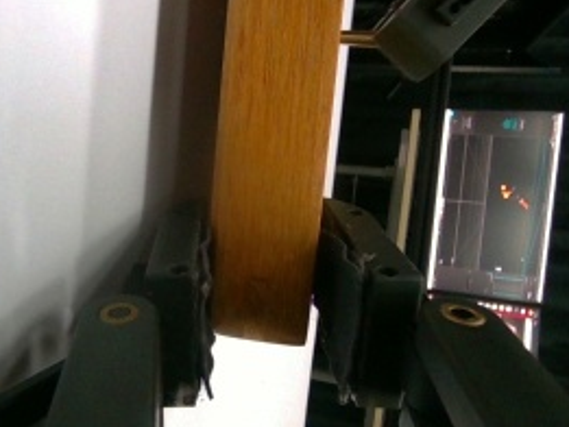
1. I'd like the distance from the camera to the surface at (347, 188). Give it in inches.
71.8 inches.
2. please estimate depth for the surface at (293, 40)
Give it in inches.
3.3 inches.
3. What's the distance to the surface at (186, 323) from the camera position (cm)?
7.0 centimetres.
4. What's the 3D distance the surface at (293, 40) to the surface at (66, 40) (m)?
0.039 metres.
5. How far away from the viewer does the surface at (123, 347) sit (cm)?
5.5 centimetres.
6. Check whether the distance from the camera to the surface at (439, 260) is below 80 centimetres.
No.
